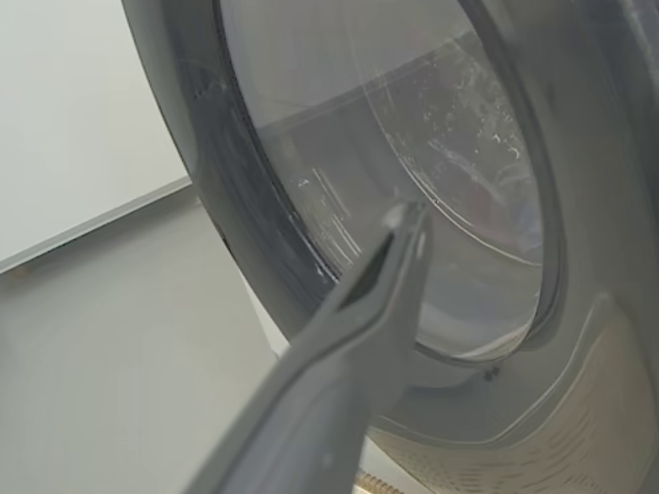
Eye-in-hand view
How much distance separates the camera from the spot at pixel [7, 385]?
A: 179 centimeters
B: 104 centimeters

B: 104 centimeters

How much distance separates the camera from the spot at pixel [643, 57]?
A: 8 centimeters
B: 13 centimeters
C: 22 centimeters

B: 13 centimeters

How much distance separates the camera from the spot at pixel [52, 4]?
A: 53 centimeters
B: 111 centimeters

B: 111 centimeters

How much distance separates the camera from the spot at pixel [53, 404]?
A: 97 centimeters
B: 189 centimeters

A: 97 centimeters

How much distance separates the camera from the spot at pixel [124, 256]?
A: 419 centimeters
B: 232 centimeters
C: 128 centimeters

C: 128 centimeters

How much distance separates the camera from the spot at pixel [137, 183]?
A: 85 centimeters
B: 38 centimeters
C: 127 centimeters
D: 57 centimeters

C: 127 centimeters

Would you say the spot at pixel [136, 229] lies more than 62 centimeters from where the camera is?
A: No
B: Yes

B: Yes

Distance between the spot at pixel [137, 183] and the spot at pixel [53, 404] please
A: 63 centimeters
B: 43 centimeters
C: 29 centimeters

B: 43 centimeters

